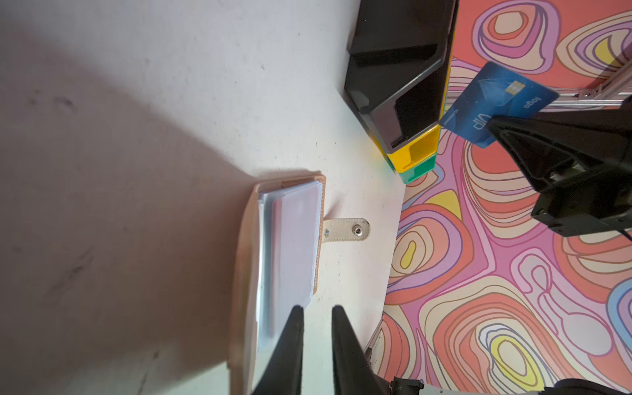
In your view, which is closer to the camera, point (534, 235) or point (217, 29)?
point (217, 29)

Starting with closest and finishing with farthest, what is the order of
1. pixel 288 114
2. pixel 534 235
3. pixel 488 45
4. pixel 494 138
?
pixel 288 114, pixel 494 138, pixel 488 45, pixel 534 235

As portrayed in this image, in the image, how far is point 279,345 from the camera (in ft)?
0.230

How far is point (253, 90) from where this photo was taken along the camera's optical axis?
10.3 cm

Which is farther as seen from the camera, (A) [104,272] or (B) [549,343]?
(B) [549,343]

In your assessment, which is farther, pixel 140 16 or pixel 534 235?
pixel 534 235

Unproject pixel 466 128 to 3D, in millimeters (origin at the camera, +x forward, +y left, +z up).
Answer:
(229, -155, 64)

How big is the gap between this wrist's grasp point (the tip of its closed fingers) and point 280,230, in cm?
5.1

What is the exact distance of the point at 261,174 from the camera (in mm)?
118

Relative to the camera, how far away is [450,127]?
240 mm

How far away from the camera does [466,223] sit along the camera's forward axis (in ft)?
2.309

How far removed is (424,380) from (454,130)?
78.4 cm

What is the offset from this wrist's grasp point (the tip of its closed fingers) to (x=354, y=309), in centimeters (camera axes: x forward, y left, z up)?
(28.6, -6.2, -13.4)

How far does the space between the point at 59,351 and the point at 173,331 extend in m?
0.034

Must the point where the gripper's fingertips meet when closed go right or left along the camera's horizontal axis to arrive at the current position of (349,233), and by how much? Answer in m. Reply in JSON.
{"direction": "right", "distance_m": 0.030}

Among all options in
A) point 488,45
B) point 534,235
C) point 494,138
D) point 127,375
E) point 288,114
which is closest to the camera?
point 127,375

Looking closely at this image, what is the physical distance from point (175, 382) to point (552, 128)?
0.992 ft

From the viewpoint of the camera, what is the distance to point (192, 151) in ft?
0.272

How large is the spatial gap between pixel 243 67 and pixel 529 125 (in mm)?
237

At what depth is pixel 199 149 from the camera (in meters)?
0.085

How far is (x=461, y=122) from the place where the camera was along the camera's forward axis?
22.8 centimetres

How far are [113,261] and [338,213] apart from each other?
0.613 ft

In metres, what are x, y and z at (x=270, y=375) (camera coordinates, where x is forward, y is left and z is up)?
(0.060, 0.013, -0.046)

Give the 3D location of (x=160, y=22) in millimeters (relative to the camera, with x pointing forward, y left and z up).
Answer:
(67, 49, 49)

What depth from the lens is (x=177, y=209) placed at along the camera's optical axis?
3.25 inches

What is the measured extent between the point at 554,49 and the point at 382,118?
669 millimetres

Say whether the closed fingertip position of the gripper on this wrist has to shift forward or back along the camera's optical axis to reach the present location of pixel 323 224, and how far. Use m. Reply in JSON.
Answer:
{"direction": "forward", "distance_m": 0.107}
